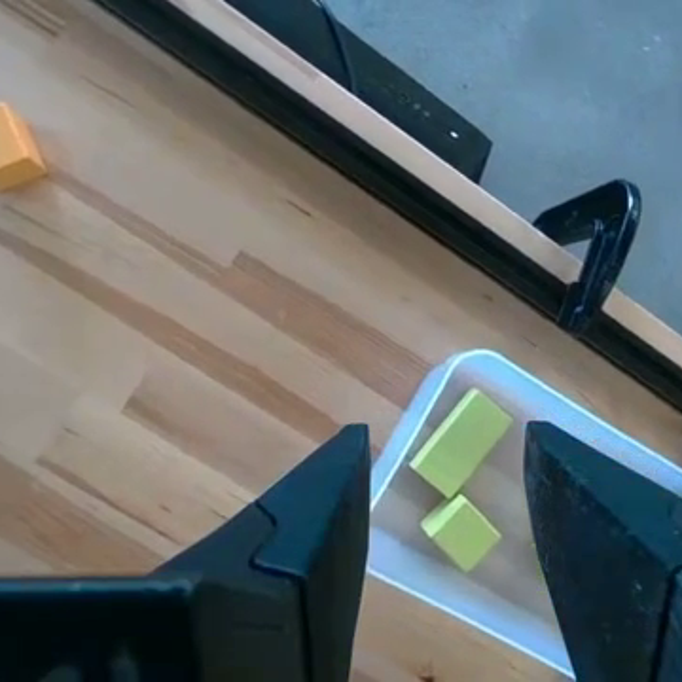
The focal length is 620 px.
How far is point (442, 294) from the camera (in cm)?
38.3
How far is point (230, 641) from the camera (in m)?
0.041
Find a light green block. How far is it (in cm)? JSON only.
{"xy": [463, 442], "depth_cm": 36.7}
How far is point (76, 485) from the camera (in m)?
0.341
